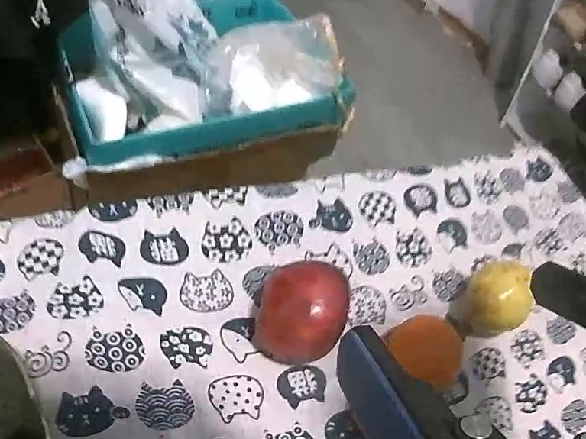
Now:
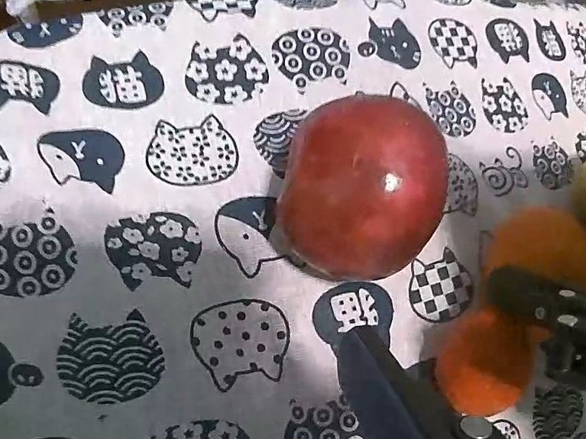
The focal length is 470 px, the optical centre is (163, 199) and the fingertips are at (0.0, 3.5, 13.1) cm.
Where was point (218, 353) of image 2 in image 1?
[223, 403]
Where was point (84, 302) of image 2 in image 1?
[149, 375]
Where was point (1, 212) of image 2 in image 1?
[99, 325]
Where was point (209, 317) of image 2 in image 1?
[218, 384]
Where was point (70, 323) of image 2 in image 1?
[142, 386]
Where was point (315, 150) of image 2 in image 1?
[275, 293]
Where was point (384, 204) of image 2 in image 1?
[312, 323]
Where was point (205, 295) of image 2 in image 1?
[215, 372]
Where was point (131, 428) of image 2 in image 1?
out of view
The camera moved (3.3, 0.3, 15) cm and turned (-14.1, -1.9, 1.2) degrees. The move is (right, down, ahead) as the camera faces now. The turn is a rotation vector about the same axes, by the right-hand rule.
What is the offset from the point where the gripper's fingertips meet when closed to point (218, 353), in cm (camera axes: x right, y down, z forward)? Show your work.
In image 1: (223, 403)
Lens distortion: too large to triangulate
Depth ≈ 17.1 cm
Right of the camera ≈ 2.1 cm
Down from the camera ≈ 5.9 cm
From the fingertips = (right, down, depth) − fingertips = (2.1, 5.9, 17.1) − (0.0, 3.5, 13.1) = (2.1, 2.4, 4.0) cm
Would closing now pinch that exact spot? no
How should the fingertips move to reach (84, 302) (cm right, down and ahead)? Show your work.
In image 1: (149, 375)
Lens distortion: small
With the camera's turn undone = (149, 375) rotated by (14.1, 1.9, -1.2) degrees = (167, 252)
Parallax in x = 167 − 84 = 83 px
Pixels from centre = 167 − 163 = 4 px
Depth = (focal length × move right − pixels from centre × move ahead) / parallax = (470 × 3.3 − 4 × 15) / 83 = (1551 − 60) / 83 = 1491 / 83 = 18.0 cm
Right of the camera ≈ -3.1 cm
Down from the camera ≈ 4.1 cm
From the fingertips = (right, down, depth) − fingertips = (-3.1, 4.1, 18.0) − (0.0, 3.5, 13.1) = (-3.1, 0.6, 4.9) cm
Would closing now pinch that exact spot? no
